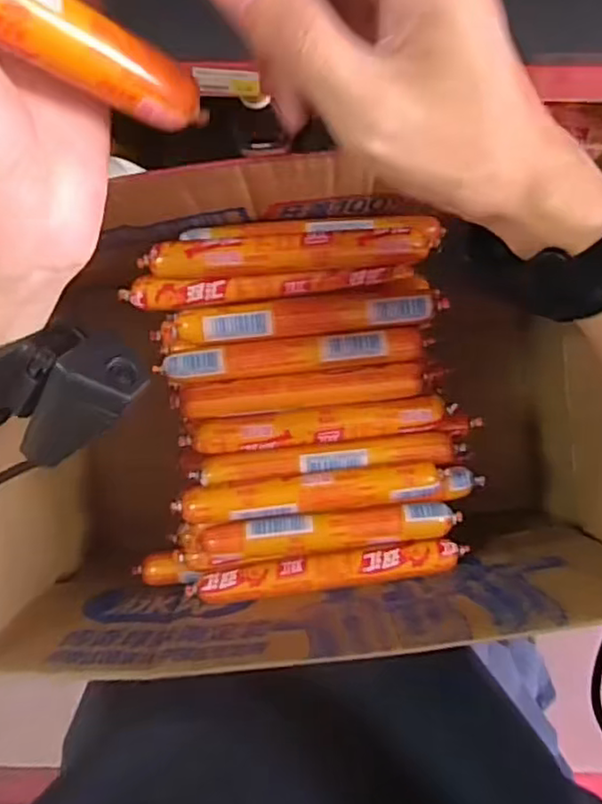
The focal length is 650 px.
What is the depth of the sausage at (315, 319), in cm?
38.9
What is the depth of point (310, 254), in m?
0.363
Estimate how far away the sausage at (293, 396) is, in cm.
39.4
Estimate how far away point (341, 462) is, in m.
0.383
